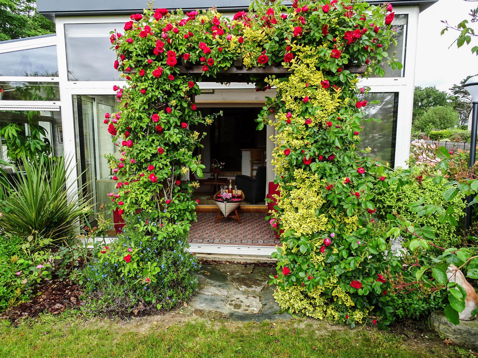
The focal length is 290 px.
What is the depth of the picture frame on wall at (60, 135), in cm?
431.6
